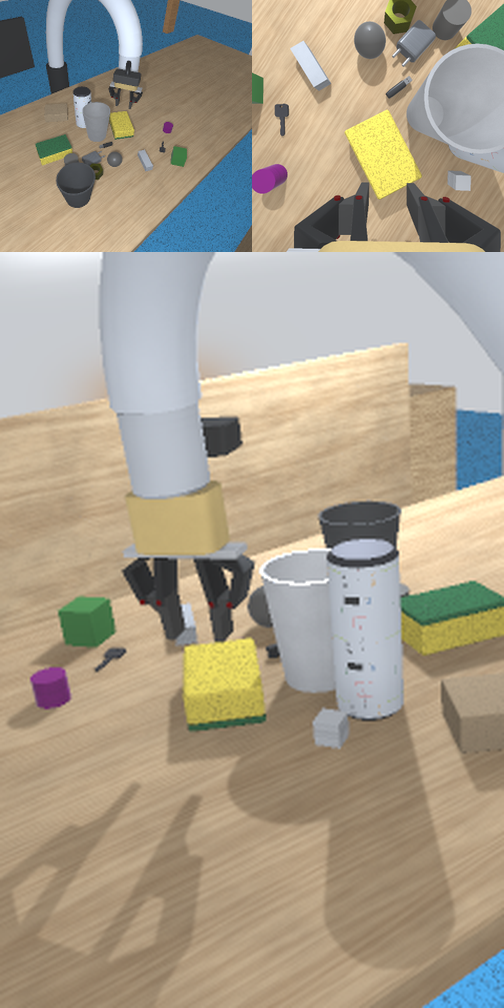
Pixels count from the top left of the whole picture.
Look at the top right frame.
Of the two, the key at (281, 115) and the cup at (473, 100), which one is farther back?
The key

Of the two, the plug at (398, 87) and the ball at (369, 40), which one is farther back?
The plug

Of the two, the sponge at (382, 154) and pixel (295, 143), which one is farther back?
Pixel (295, 143)

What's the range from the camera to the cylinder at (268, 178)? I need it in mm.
About 170 millimeters

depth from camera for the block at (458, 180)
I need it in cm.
About 18.3 centimeters

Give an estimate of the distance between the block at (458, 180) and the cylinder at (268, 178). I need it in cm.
About 24.8 centimeters

